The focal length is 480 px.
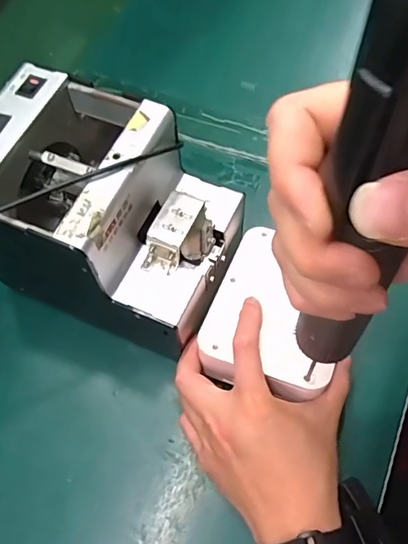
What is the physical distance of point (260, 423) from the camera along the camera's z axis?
0.296m

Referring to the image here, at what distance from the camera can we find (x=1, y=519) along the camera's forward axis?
1.135 ft

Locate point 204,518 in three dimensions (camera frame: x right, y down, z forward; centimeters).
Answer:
(0.0, 18.0, 33.8)

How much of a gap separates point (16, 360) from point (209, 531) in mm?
209

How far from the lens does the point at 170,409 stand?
0.377 meters

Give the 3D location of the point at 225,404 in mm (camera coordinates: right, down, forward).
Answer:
(14, 88, 312)

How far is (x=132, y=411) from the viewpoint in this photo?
1.246 ft

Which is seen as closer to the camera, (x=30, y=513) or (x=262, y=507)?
(x=262, y=507)

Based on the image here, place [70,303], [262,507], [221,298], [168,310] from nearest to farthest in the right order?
[262,507], [168,310], [221,298], [70,303]

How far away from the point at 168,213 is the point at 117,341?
12.6 centimetres

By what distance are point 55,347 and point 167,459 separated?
134 mm

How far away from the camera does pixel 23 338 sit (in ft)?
1.334

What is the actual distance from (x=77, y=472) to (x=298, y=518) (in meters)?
0.175

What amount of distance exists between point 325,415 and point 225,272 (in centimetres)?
13.0

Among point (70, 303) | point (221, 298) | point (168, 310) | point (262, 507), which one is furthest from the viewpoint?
point (70, 303)

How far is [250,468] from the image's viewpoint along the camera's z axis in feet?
0.974

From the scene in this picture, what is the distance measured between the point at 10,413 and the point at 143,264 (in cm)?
17.1

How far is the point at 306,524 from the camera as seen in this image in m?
0.277

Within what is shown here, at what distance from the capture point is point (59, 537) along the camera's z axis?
0.337 m

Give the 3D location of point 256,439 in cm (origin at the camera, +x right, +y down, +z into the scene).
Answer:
(3.3, 10.6, 29.5)

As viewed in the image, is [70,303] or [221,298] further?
[70,303]

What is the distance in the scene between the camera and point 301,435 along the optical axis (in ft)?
0.975
